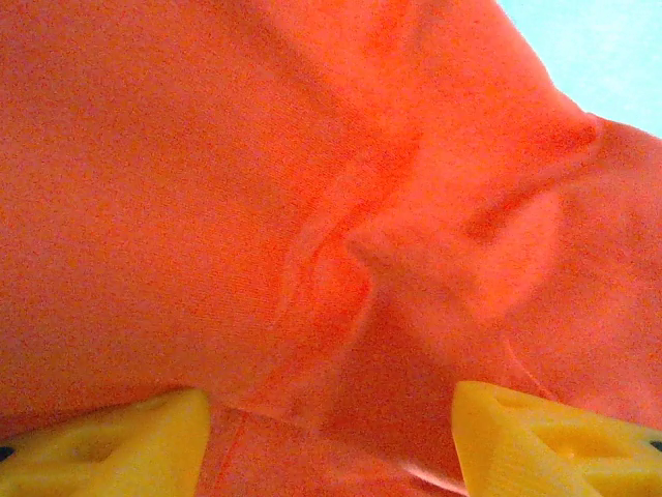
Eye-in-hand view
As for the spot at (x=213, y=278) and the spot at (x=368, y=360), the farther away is the spot at (x=368, y=360).
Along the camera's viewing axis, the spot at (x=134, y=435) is 67 mm out.
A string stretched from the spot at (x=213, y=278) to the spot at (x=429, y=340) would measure 63 mm.
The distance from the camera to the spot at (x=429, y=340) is 112 mm.
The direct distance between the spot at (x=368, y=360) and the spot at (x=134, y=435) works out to 59 mm.
